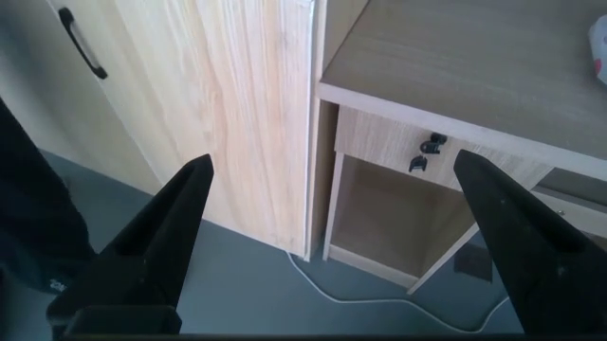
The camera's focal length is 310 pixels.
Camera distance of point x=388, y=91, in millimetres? roughly 415 mm
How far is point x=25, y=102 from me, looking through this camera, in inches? roughly 32.0 in
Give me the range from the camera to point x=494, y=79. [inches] roughly 17.2 in
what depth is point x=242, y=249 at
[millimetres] roughly 1050 mm
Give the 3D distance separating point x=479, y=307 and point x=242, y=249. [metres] roughly 0.770 m
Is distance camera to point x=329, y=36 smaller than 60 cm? yes
